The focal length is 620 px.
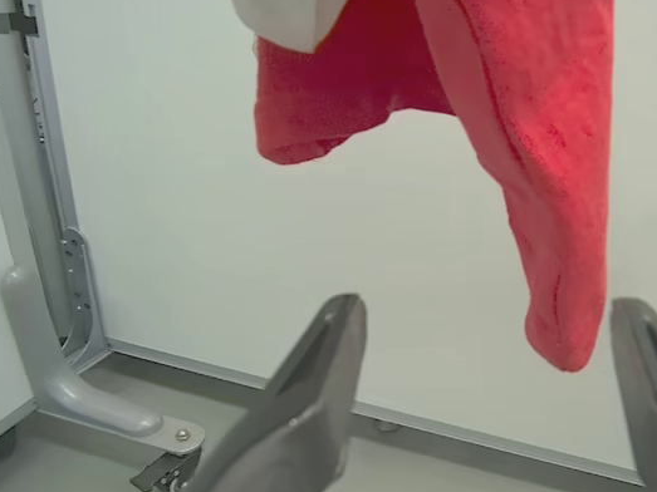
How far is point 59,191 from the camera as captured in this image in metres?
0.838

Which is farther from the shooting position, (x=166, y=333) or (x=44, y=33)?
(x=166, y=333)

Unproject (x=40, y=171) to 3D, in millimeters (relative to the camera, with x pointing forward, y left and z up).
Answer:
(821, 335, 88)

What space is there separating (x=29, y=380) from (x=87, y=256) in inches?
6.61

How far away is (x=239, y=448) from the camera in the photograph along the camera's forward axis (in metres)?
0.079

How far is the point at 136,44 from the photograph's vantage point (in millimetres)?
716

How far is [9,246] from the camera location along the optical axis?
0.735 metres

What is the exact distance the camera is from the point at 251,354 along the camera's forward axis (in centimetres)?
83.0

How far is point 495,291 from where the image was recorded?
0.647 m

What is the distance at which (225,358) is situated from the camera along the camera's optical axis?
2.790 ft

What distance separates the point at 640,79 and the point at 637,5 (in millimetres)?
63

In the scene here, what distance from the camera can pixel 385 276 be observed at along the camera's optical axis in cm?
69.9

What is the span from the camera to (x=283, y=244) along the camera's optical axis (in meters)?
0.739

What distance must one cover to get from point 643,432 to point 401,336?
64.9 centimetres

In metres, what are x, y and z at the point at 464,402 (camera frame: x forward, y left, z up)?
(0.721, -0.162, -0.189)

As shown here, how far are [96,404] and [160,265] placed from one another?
0.586ft

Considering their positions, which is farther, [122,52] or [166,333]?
[166,333]

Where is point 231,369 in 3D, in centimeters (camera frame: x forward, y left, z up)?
(85.4, 12.3, -16.5)

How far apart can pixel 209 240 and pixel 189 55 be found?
0.696 ft

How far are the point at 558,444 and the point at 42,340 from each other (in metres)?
0.607
